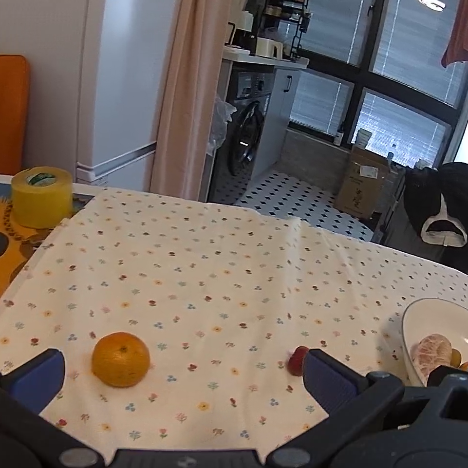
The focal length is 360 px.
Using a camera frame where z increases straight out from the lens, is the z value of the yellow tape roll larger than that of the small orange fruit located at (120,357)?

yes

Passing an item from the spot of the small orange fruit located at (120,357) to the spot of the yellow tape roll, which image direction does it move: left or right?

left

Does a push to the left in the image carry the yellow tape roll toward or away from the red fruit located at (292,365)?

away from

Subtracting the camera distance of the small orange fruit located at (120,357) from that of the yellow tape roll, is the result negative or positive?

positive

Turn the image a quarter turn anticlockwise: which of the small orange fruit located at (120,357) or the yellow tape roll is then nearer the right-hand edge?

the small orange fruit

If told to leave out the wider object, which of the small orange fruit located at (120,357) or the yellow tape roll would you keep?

the small orange fruit

